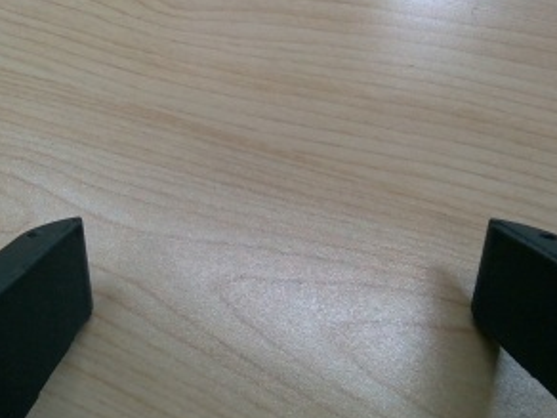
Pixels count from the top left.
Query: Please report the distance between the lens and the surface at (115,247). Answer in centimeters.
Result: 10.2 centimeters, roughly.
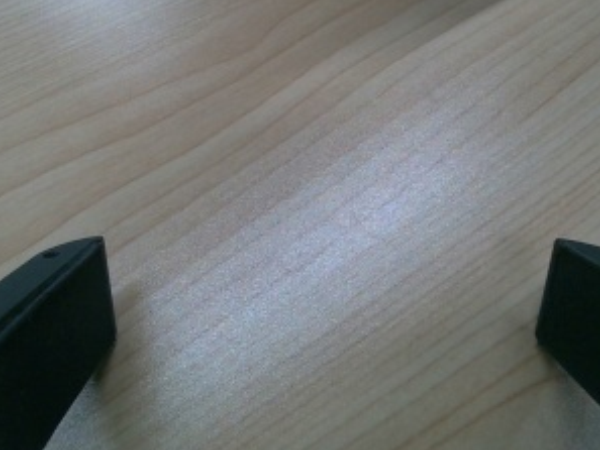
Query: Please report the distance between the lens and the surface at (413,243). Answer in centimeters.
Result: 10.8 centimeters, roughly.
